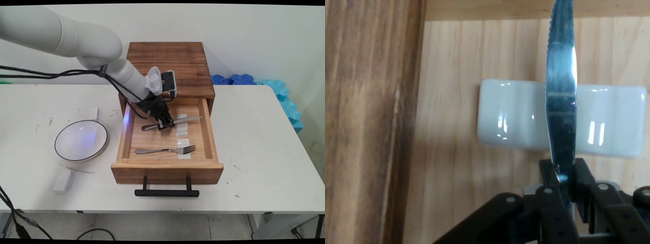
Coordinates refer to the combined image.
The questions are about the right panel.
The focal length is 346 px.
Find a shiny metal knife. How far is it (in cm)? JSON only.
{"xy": [561, 97], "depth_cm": 17.2}
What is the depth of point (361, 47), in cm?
14.1
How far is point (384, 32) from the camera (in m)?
0.140
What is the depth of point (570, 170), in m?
0.182
